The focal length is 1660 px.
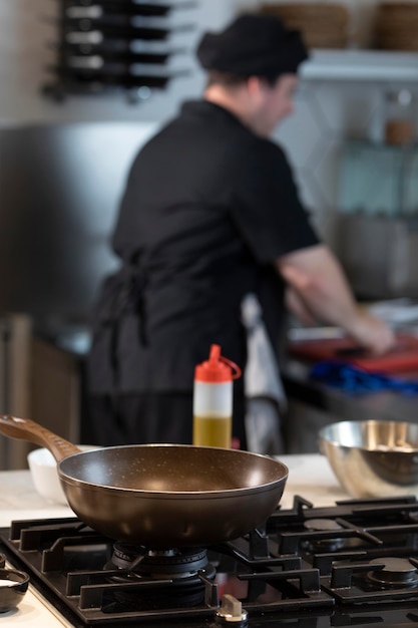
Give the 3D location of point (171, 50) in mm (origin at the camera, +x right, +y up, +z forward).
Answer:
(-104, 737, 4658)

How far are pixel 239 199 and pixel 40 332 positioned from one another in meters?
1.17

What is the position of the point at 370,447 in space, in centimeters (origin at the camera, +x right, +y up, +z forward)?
(21, -18, 218)

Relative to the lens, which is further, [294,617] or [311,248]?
[311,248]

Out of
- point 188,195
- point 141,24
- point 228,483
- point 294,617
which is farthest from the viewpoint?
point 141,24

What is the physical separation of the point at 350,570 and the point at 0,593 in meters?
0.33

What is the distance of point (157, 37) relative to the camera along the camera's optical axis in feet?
15.0

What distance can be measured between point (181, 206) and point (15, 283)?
1117mm

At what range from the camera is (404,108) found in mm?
5333

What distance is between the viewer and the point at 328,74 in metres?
5.03

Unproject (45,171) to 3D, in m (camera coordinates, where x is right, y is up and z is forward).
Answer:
(-0.47, 0.41, 4.79)

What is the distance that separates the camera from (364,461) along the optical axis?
2.04 meters

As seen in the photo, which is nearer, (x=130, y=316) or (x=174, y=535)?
(x=174, y=535)

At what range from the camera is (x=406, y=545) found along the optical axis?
1.82m

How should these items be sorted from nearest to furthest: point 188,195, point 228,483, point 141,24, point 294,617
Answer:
point 294,617, point 228,483, point 188,195, point 141,24

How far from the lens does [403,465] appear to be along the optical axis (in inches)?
80.2

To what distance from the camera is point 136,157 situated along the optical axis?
3962 millimetres

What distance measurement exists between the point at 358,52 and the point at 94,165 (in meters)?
0.85

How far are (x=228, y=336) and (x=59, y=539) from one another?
2.18m

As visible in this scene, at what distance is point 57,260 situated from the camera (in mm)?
4837

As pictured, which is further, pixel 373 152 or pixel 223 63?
pixel 373 152

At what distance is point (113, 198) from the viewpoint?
4890 mm

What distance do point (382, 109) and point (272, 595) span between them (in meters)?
4.18
